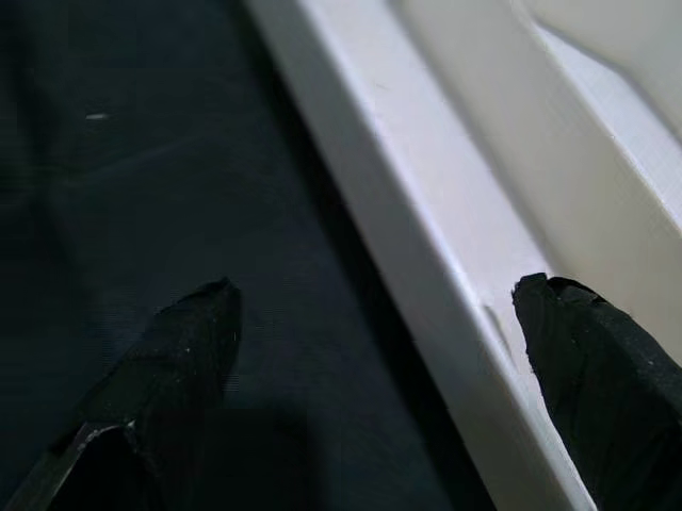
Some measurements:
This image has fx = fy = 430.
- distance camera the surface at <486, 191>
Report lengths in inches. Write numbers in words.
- eight inches
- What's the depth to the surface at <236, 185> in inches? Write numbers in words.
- six inches
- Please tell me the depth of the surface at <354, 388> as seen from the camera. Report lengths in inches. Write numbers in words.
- six inches
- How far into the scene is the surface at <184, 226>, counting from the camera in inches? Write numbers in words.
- six inches
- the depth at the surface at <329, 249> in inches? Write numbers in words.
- six inches
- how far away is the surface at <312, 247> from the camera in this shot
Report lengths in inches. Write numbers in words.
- six inches
